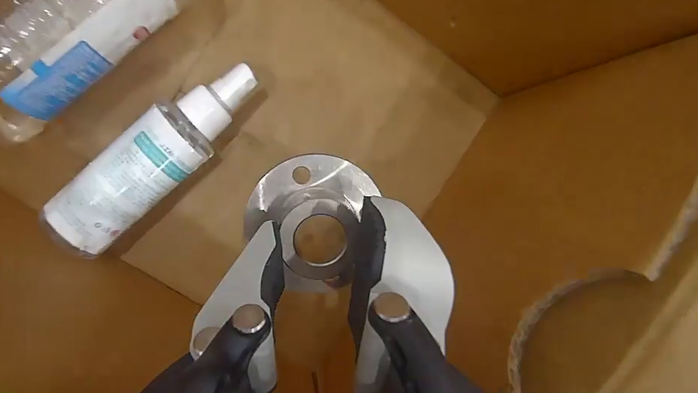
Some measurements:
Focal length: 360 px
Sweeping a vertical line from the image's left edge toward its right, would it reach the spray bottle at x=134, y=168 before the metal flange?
yes
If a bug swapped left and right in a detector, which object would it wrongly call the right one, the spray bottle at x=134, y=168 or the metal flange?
the spray bottle
